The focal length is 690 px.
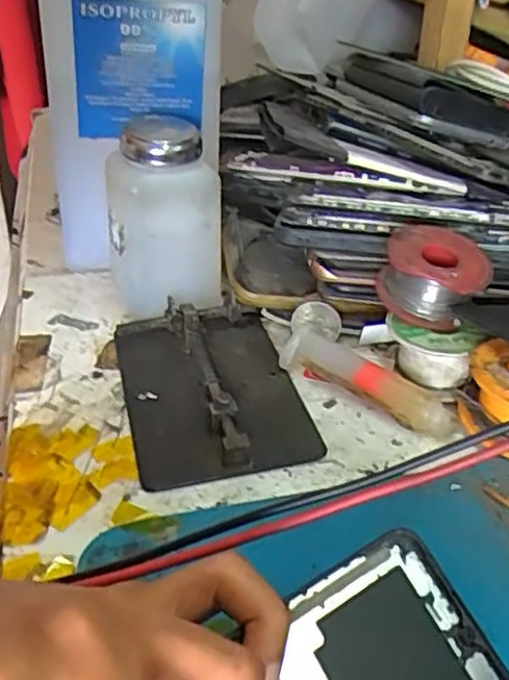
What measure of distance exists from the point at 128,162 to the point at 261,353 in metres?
0.121

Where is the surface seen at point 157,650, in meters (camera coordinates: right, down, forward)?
(-0.023, 0.073, 0.168)

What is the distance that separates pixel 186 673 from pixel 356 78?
16.35 inches

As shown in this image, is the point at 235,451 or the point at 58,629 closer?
the point at 58,629

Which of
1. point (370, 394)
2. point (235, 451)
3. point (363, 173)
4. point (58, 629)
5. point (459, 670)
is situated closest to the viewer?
point (58, 629)

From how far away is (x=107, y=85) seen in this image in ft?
1.228

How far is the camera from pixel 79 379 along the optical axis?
34.3 cm

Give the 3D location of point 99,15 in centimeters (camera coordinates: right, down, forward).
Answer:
(-8.2, -17.2, 35.8)

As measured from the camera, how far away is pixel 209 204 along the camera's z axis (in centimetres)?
35.9

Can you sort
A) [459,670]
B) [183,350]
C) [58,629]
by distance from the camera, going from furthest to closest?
[183,350] > [459,670] > [58,629]

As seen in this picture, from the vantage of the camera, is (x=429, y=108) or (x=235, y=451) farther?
(x=429, y=108)

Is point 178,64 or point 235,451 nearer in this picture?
point 235,451

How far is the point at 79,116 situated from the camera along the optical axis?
38.5cm

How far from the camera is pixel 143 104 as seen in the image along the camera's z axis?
38.5 cm

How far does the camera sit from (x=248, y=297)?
38.1 centimetres

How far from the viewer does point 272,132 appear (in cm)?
41.4

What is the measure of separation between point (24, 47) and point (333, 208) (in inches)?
42.89

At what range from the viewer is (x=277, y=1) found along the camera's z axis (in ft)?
1.853

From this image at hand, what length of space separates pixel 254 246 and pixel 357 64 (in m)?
0.155

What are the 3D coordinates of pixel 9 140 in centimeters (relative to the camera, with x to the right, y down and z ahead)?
(-48.0, -39.3, 135.5)

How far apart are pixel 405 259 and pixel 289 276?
92 mm

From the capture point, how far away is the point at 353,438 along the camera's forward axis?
313 millimetres

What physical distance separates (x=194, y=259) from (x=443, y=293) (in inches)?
5.27
